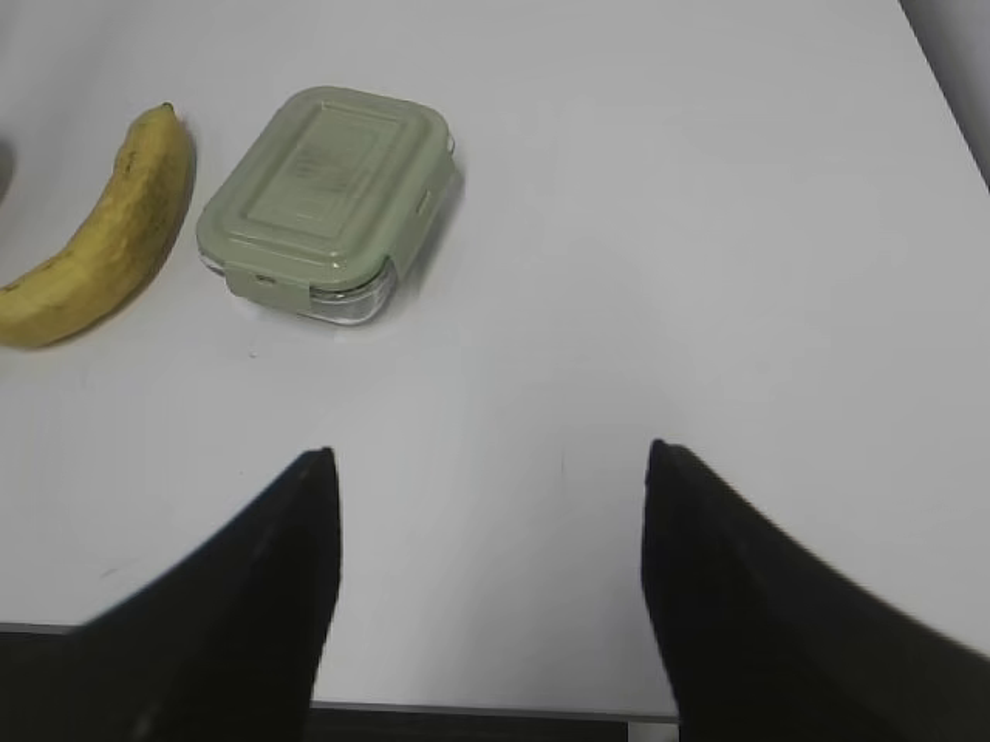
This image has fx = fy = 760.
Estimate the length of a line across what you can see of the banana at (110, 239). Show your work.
True size ~ 16.0 cm
Opposite edges: (26, 346), (189, 141)
Size in the image = sqrt((189 - 26)**2 + (346 - 141)**2) = 262 px
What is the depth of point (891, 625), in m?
0.073
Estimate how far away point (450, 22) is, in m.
0.581
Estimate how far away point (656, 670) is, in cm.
31.9
